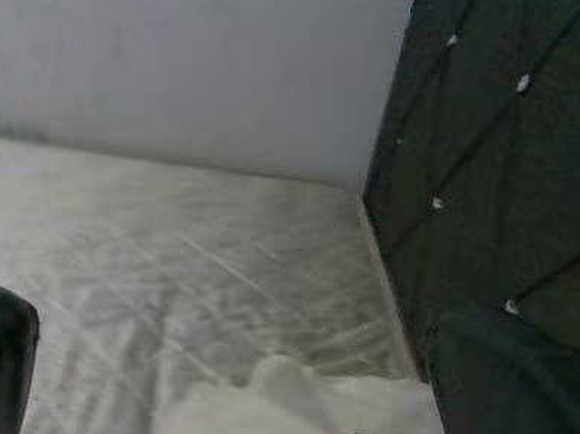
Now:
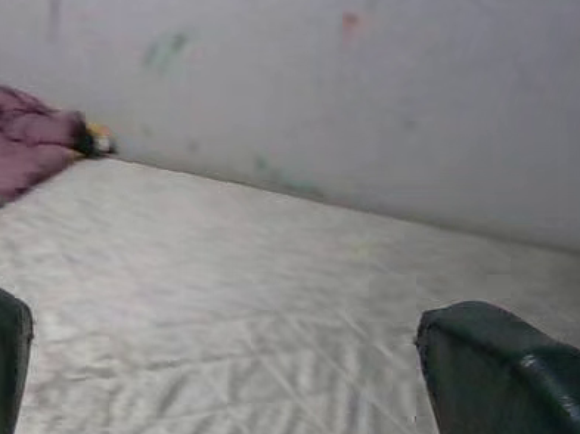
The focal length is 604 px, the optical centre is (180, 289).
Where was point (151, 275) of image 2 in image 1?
out of view
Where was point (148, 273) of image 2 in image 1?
out of view
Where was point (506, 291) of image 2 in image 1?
[210, 225]
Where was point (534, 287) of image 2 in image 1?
[240, 217]
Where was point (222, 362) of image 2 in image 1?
out of view
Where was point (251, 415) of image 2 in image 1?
out of view
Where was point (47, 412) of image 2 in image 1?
out of view
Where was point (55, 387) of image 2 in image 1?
out of view
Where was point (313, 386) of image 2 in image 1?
out of view
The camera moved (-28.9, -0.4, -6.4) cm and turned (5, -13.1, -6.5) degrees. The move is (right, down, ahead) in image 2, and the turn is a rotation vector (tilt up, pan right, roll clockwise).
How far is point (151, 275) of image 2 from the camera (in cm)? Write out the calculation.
Match in image 1: out of view, so can't triangulate
Depth by eye ≈ 104.8 cm
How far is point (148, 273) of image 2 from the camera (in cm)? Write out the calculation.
Match in image 1: out of view, so can't triangulate
Depth by eye ≈ 105.3 cm
